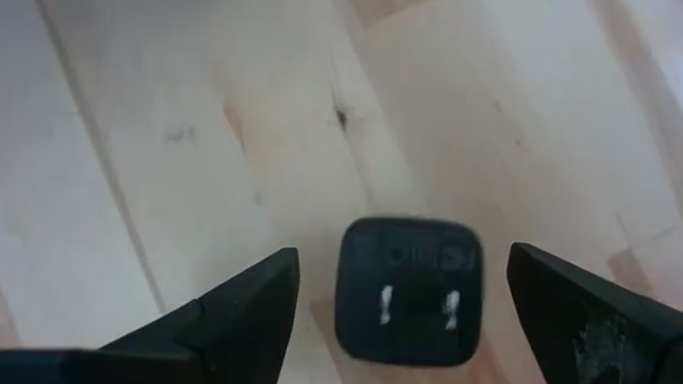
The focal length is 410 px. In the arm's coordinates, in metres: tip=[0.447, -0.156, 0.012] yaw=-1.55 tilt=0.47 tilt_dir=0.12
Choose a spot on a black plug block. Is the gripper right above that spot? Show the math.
Black plug block: at (407, 288)
Going straight down, the gripper lands at: (409, 260)
Offset right in the picture ≈ -0.001 m
Offset up in the picture ≈ -0.005 m
Picture right, in the arm's axes = (cos(yaw), sin(yaw)) = (cos(-1.55), sin(-1.55)) = (0.021, -1.000)
Picture up, in the arm's axes = (-sin(yaw), cos(yaw)) = (1.000, 0.021)
Move = offset right · picture right + offset up · picture up = -0.001 · (0.021, -1.000) + (-0.005) · (1.000, 0.021) = (-0.005, 0.001) m
New position = tip + move = (0.447, -0.156) + (-0.005, 0.001) = (0.442, -0.155) m
Distance to move = √((-0.005)² + 0.001²) = 0.005 m
Lined up (within 0.02 m)? 0.005 < 0.02, so yes
